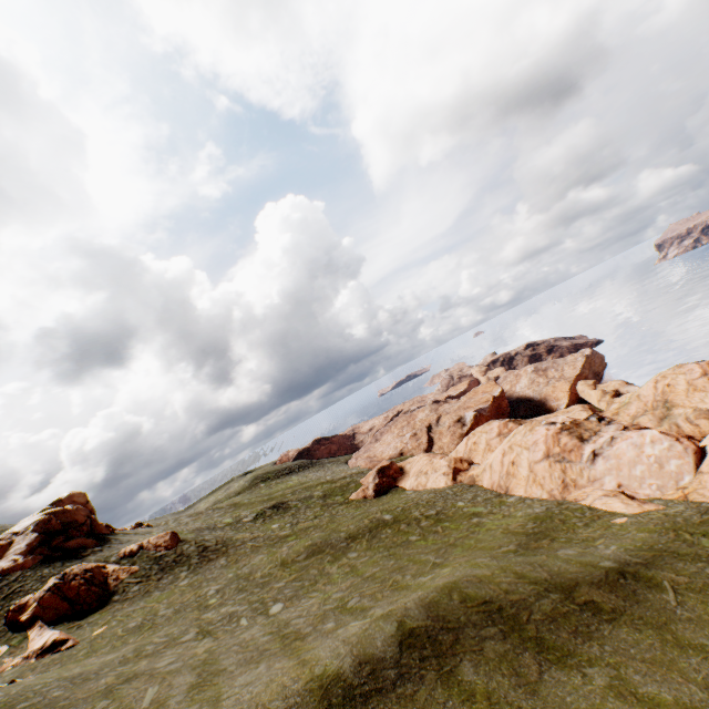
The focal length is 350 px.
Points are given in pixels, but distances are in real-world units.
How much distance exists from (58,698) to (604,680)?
19.4 metres

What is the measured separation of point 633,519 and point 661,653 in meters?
14.2

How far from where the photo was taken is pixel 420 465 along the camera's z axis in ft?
168

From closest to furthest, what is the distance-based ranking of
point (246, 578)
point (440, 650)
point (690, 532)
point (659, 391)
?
1. point (440, 650)
2. point (690, 532)
3. point (246, 578)
4. point (659, 391)

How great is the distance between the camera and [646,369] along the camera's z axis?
76250 millimetres

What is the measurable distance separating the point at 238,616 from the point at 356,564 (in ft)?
27.7

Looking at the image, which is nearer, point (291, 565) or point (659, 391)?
point (291, 565)

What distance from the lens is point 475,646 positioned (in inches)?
462

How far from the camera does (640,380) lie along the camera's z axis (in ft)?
238

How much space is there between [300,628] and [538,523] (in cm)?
1763

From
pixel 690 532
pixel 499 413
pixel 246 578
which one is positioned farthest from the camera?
pixel 499 413

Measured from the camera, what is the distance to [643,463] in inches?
1046

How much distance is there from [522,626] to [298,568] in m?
19.5

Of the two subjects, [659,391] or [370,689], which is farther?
[659,391]

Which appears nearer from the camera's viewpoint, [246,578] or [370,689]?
[370,689]

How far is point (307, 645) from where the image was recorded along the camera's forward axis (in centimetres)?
1388

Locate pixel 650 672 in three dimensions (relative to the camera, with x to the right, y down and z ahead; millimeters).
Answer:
(8425, 9055, 10078)

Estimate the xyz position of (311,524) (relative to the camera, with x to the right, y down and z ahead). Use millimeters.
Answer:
(-4752, 18948, 39500)

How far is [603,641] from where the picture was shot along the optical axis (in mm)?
11617

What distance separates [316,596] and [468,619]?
12150 mm

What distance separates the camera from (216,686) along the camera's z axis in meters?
12.2

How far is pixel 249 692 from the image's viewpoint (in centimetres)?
1084

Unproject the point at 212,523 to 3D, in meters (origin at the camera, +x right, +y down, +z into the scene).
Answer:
(-17.94, 21.30, 44.69)
